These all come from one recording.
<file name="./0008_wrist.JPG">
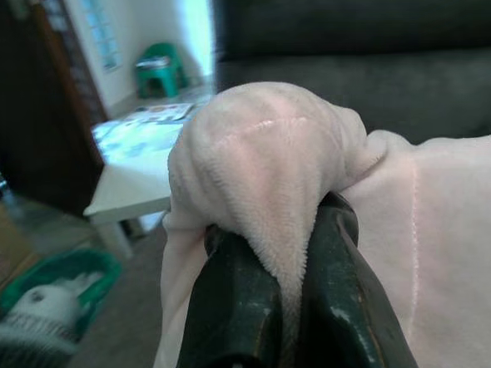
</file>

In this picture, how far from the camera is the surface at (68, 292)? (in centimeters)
66.8 cm
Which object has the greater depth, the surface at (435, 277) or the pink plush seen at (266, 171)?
The surface at (435, 277)
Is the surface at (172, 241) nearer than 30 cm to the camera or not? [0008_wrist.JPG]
Yes
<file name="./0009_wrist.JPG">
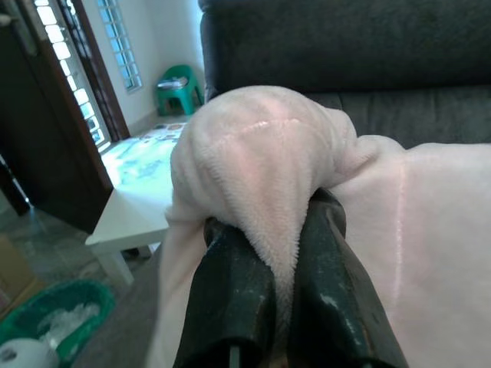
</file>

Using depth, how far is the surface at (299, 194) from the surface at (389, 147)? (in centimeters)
7.4 cm
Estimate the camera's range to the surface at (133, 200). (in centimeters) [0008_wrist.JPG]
97.3 cm
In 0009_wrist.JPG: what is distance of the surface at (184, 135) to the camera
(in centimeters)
7.7 cm
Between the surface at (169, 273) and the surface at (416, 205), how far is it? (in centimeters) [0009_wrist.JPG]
9.7 cm
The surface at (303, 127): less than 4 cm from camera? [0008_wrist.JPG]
No
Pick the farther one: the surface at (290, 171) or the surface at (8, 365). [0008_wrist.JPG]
The surface at (8, 365)
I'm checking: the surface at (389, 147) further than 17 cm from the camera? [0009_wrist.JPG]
No
